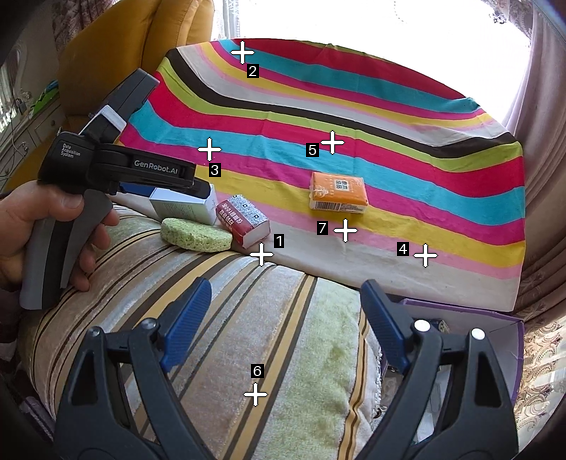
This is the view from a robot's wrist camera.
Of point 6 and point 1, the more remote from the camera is point 1.
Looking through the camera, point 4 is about 10.0 inches away.
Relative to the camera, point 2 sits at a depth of 20.9 inches.
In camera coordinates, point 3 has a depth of 14.3 inches.
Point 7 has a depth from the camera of 10.7 inches.
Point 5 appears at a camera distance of 15.3 inches.
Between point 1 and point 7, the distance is 4.3 inches.
